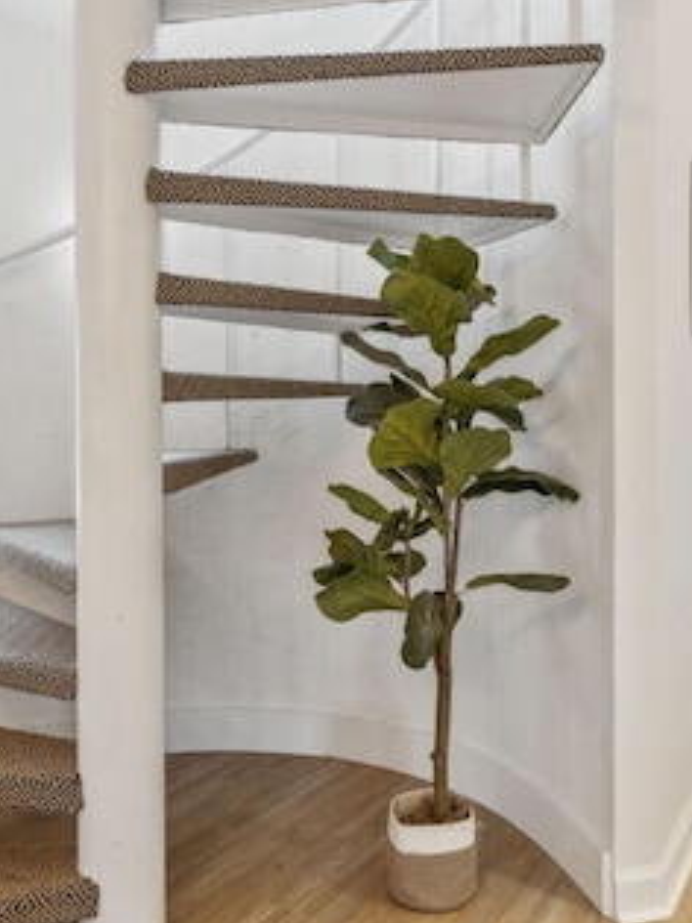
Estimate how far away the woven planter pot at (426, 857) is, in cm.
189.8
